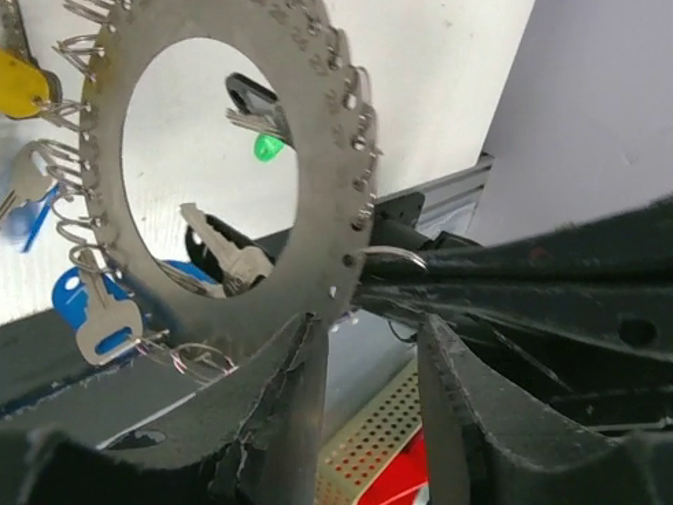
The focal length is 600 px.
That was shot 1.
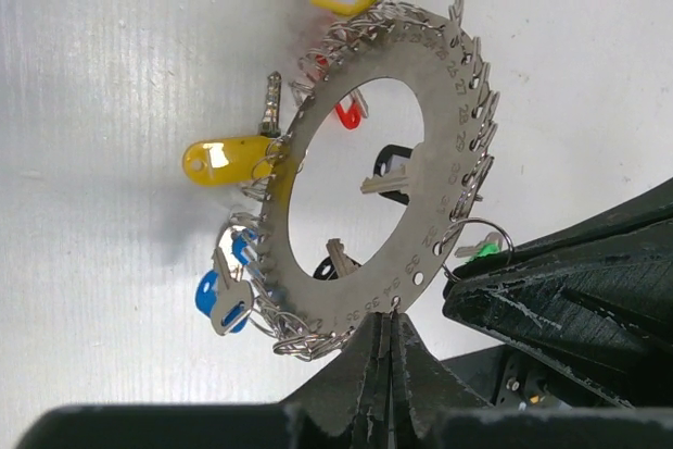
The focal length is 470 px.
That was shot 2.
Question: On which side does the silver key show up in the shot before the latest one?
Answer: left

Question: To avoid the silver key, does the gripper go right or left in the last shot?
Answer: left

